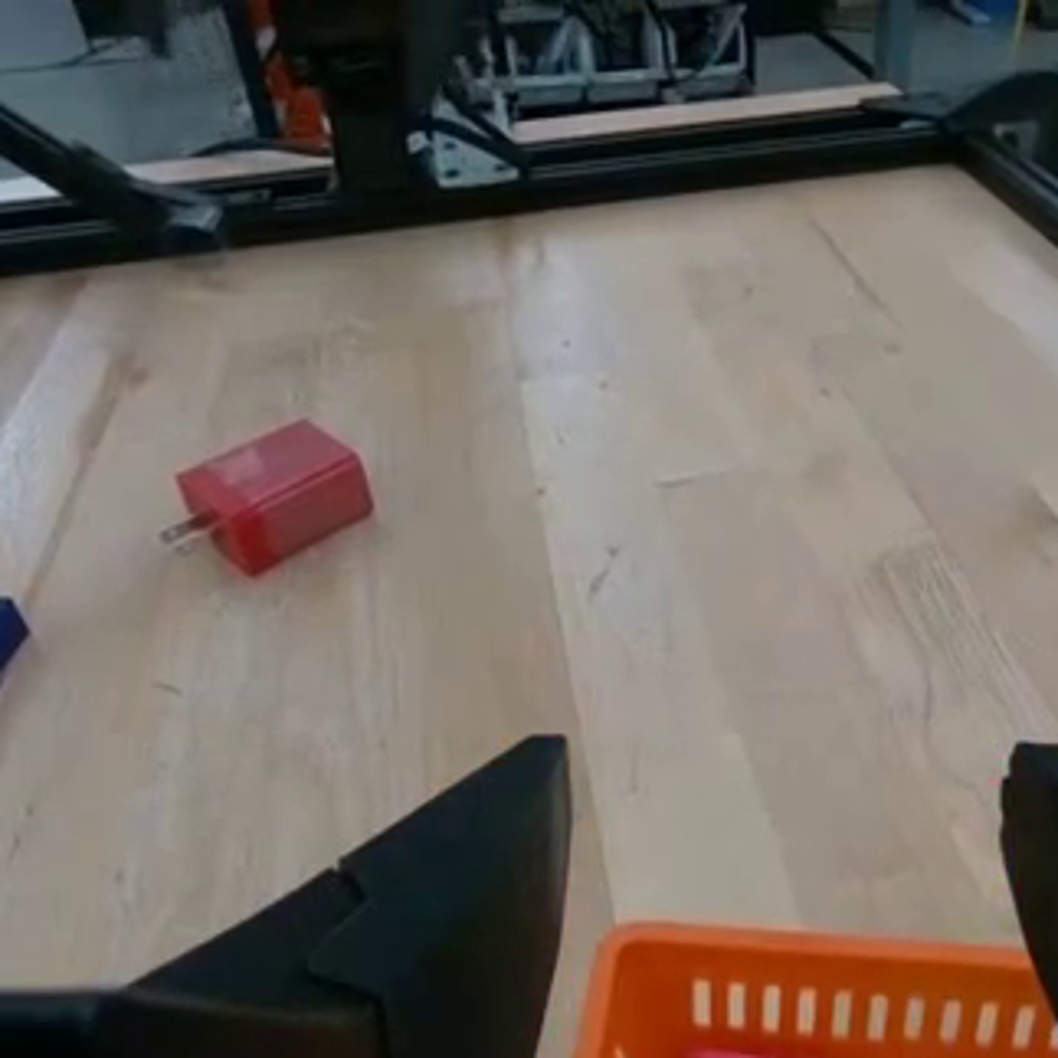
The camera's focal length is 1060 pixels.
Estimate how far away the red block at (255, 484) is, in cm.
41.2
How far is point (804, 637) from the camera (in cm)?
35.2
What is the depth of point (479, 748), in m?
0.320
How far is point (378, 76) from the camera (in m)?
0.601
